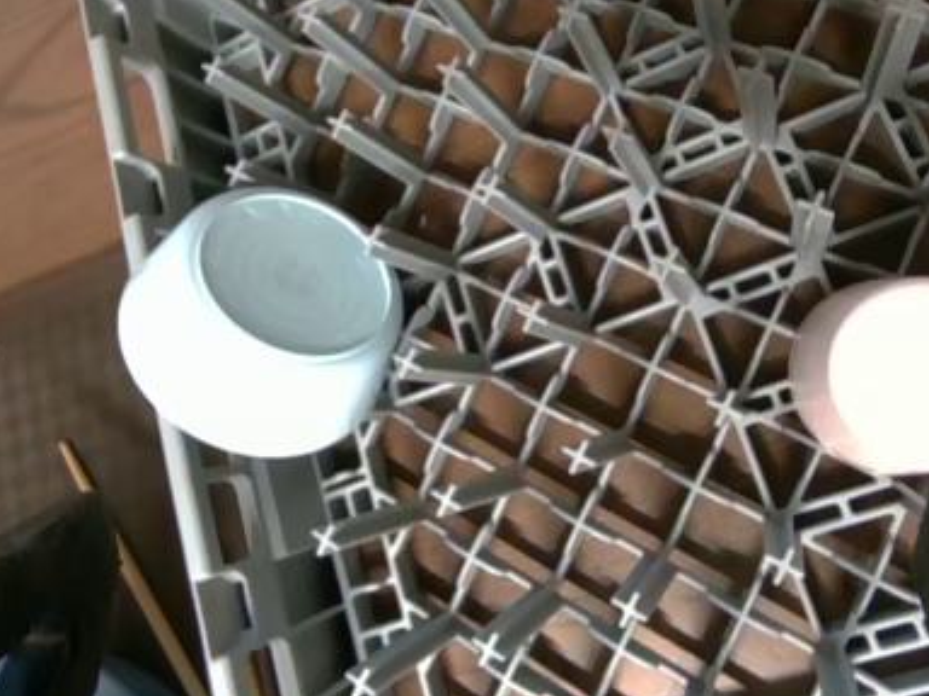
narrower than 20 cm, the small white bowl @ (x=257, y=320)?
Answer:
Yes
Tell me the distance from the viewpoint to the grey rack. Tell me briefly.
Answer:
Seen from the camera, the grey rack lies at a depth of 37.1 cm.
